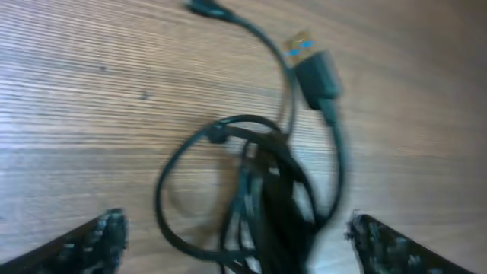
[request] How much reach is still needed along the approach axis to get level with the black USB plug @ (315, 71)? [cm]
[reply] about 3.1cm
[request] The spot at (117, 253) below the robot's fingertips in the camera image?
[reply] yes
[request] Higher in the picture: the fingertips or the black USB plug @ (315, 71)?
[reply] the black USB plug @ (315, 71)
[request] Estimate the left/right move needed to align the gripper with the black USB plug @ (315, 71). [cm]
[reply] 3.0cm right
